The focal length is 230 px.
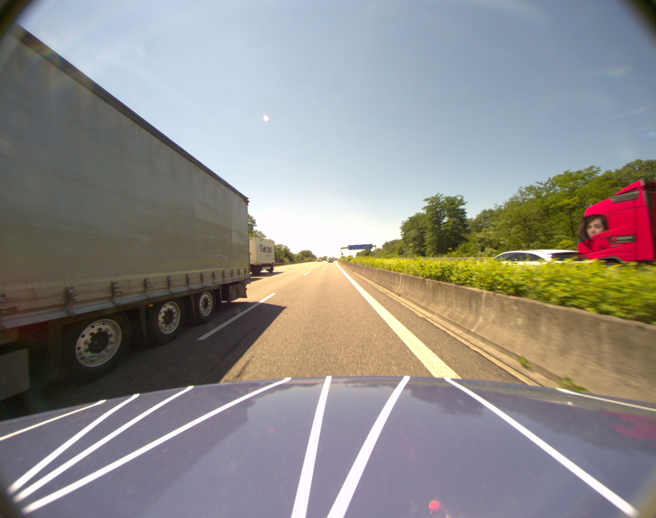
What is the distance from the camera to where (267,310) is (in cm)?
749

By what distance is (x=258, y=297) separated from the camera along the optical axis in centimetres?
1031

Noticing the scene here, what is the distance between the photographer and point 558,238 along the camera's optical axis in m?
31.7

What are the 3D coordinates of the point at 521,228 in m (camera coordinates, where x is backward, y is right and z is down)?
(-32.94, 27.56, -4.75)

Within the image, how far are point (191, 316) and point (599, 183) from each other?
42390mm

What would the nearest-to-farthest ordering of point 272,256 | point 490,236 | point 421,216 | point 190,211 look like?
point 190,211 < point 272,256 < point 490,236 < point 421,216

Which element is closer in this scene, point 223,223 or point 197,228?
point 197,228

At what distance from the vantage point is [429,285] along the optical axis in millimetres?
6801

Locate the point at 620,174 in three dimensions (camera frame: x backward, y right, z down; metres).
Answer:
(-45.97, 58.16, -17.29)

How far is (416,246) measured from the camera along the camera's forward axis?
68862mm

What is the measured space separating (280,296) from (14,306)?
8276mm

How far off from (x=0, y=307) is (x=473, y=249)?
4891 centimetres

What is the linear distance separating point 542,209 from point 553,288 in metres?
42.2

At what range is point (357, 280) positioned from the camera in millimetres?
16593

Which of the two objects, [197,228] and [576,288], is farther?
[197,228]

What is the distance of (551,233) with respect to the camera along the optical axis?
97.0ft

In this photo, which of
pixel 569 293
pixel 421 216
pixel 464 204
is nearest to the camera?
pixel 569 293

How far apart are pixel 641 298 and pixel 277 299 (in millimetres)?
9071

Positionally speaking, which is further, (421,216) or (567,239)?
(421,216)

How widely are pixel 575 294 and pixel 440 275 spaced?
291 centimetres

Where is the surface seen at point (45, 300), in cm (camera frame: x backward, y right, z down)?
(-239, -295, 40)

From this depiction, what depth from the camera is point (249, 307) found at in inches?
316

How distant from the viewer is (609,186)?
26.1 meters
